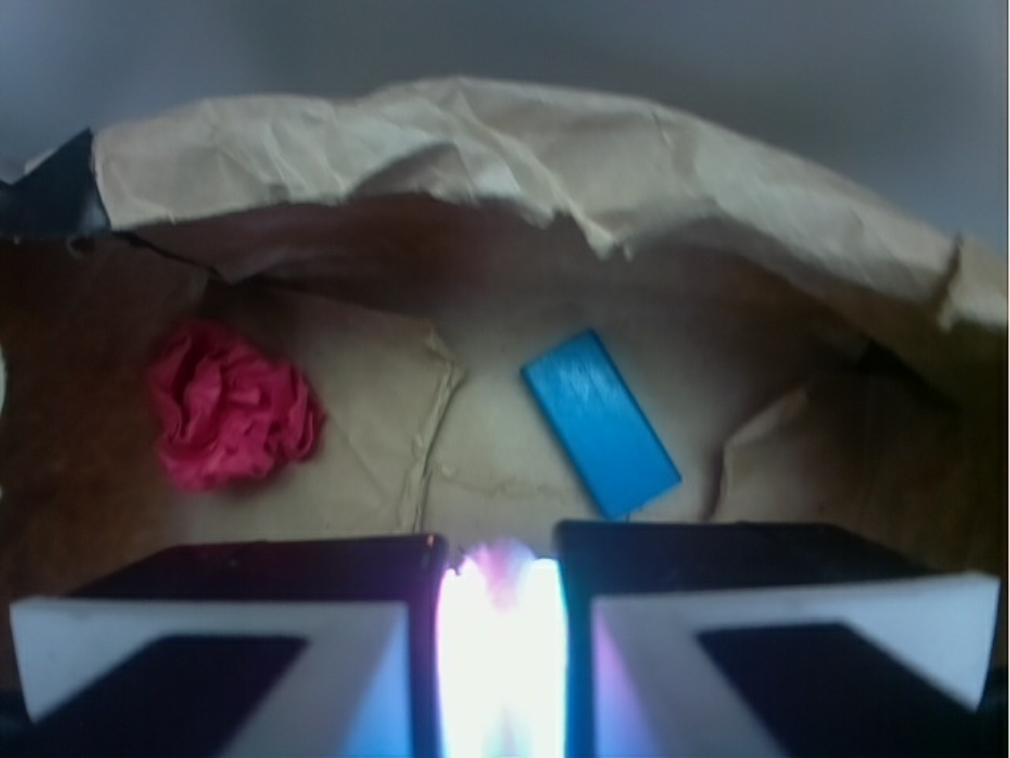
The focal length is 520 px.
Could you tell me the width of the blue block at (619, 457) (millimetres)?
About 28 millimetres across.

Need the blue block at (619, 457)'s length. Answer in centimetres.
It comes to about 5.8 centimetres.

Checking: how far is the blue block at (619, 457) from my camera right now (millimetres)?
Estimated at 171 millimetres.

